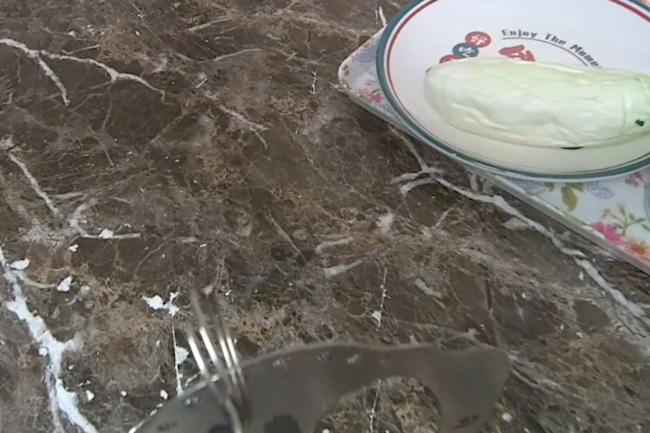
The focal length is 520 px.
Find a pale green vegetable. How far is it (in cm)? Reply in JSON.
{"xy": [514, 101], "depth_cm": 30.4}
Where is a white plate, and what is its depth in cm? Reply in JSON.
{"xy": [530, 17], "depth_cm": 40.0}
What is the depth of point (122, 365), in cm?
29.0
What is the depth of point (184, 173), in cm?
37.1
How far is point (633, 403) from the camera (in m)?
0.241
